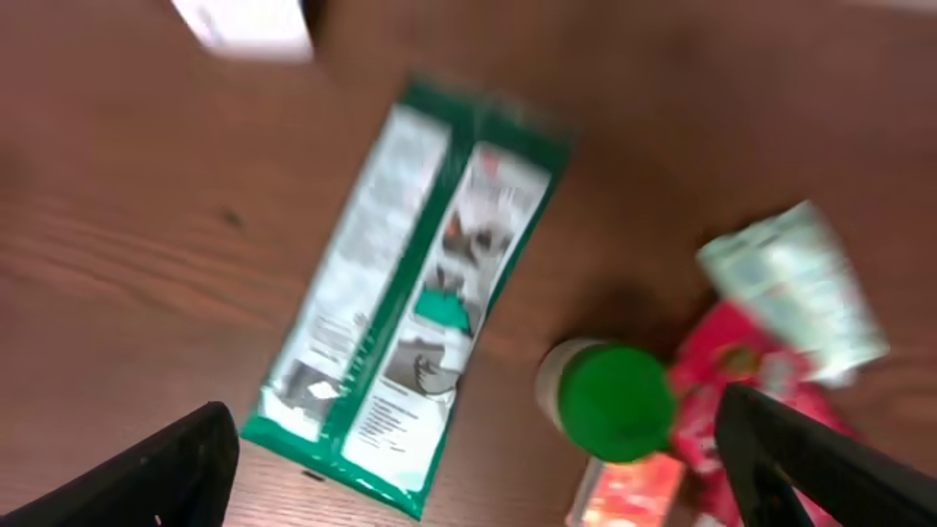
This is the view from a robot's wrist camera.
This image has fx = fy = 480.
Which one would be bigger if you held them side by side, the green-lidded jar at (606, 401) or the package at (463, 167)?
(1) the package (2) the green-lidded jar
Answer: 1
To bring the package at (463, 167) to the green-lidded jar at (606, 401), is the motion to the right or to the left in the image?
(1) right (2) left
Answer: 1
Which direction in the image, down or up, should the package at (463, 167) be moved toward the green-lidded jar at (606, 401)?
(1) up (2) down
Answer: 2
